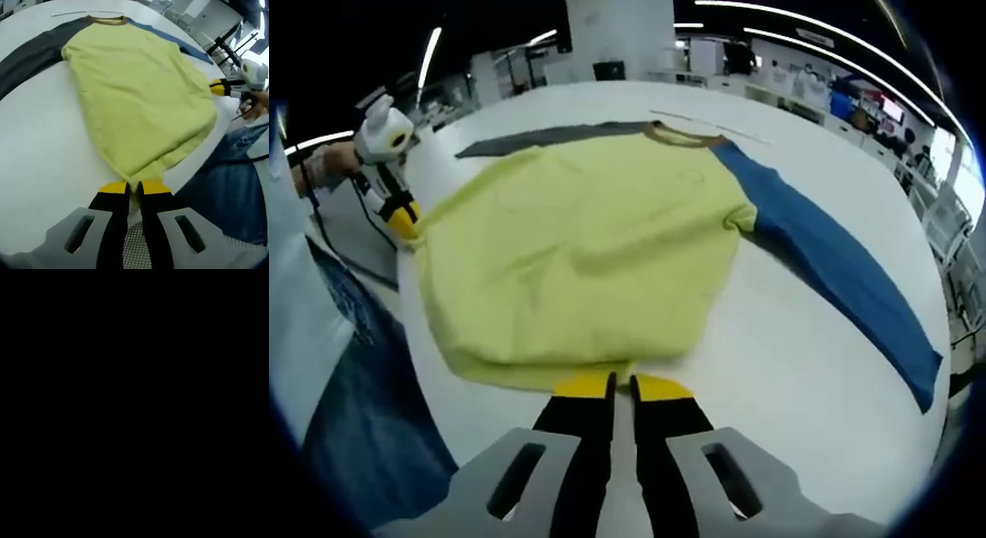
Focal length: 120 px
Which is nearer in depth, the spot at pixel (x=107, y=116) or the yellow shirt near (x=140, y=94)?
The spot at pixel (x=107, y=116).
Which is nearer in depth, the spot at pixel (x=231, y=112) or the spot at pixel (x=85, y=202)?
The spot at pixel (x=85, y=202).
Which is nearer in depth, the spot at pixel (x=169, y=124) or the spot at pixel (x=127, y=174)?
The spot at pixel (x=127, y=174).
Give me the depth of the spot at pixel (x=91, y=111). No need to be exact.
Around 128 mm.
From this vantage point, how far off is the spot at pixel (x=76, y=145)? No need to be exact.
Around 117 mm.
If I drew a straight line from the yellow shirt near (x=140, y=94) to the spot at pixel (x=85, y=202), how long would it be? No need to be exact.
Around 155 mm.
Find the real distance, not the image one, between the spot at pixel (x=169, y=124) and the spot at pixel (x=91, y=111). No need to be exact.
Around 108 mm.
